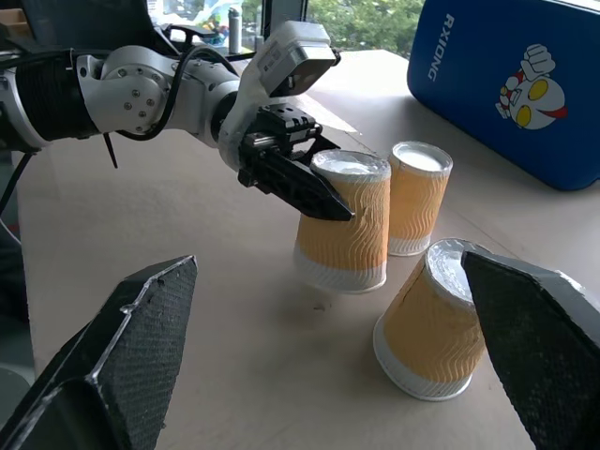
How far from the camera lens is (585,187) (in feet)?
1.55

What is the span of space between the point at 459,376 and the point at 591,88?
0.38m

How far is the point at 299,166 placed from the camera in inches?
9.80

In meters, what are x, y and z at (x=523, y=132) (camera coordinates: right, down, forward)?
(0.303, -0.121, 0.483)

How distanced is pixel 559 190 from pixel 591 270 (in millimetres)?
148

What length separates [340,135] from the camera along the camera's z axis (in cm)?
52.0

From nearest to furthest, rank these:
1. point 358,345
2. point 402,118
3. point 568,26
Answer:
point 358,345 < point 568,26 < point 402,118

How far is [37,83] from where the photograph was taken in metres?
0.28

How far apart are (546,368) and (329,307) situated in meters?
0.22

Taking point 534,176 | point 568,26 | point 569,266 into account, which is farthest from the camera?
point 534,176

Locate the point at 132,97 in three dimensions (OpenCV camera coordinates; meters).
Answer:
(-0.129, -0.101, 0.291)

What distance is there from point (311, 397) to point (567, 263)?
29.5 cm

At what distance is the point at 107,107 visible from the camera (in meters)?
0.29

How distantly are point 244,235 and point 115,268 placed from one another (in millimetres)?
108

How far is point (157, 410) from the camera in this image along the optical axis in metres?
0.07

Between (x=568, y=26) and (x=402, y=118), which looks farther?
(x=402, y=118)

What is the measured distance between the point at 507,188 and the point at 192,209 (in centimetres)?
37.6

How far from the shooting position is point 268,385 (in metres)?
0.23

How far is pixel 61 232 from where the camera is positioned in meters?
0.31

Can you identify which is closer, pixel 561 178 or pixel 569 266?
pixel 569 266

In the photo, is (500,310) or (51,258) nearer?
(500,310)

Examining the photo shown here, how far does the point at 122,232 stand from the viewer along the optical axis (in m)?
0.32

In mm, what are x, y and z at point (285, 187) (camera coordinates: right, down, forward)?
(-6, -25, 253)
